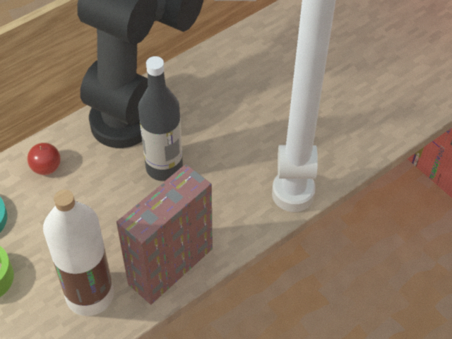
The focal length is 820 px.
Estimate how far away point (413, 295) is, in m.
2.24
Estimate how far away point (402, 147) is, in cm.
170.0
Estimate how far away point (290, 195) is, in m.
1.58
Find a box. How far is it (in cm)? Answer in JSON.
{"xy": [167, 233], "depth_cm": 136.0}
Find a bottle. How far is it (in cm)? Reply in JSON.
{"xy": [78, 255], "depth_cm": 130.2}
